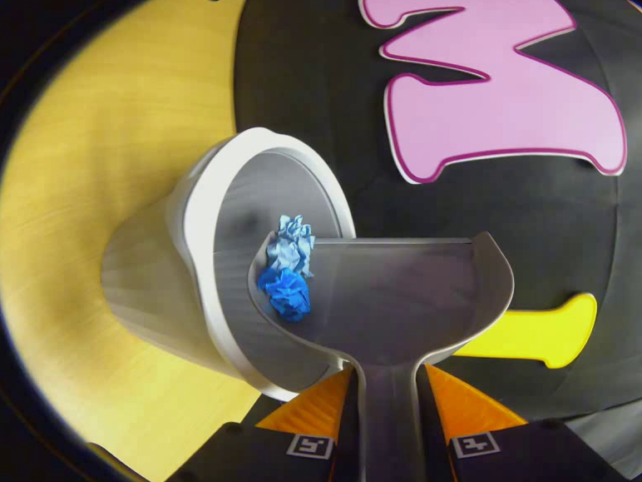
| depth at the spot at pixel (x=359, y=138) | 30.2 cm |
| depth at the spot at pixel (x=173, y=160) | 30.7 cm |
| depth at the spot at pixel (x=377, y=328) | 17.8 cm |
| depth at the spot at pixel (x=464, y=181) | 25.5 cm |
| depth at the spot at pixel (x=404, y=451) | 6.3 cm |
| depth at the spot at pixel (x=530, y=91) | 17.6 cm |
